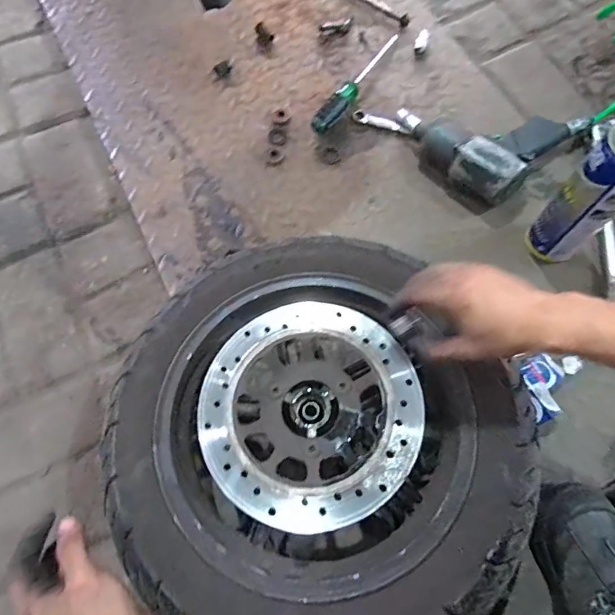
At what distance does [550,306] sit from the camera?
328 millimetres

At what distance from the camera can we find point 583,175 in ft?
1.455

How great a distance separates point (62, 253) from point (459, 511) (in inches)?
24.90

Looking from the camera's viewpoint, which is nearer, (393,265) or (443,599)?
(443,599)

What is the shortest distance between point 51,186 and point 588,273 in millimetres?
795

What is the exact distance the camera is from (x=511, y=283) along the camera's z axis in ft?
1.143

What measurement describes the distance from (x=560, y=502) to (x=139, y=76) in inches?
34.22

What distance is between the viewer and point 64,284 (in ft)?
2.059

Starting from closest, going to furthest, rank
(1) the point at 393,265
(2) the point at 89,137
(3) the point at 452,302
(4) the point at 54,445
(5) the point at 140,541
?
1. (3) the point at 452,302
2. (5) the point at 140,541
3. (1) the point at 393,265
4. (4) the point at 54,445
5. (2) the point at 89,137

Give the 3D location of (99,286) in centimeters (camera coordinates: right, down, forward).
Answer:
(-30.6, -3.0, 62.0)

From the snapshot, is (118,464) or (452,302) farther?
(118,464)

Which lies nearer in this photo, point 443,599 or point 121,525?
point 443,599

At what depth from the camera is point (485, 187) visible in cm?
56.9

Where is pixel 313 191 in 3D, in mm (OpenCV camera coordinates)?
(10, -176, 643)

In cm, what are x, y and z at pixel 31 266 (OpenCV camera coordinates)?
(-41.6, -6.2, 63.6)

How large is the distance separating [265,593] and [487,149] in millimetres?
570

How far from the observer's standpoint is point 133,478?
410mm

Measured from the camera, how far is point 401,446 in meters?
0.387

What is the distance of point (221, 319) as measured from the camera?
0.494 m

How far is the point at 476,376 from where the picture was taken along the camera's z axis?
428 mm

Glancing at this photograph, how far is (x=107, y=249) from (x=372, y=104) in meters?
0.484

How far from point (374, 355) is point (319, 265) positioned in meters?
0.144

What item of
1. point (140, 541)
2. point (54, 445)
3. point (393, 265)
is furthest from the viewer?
point (54, 445)
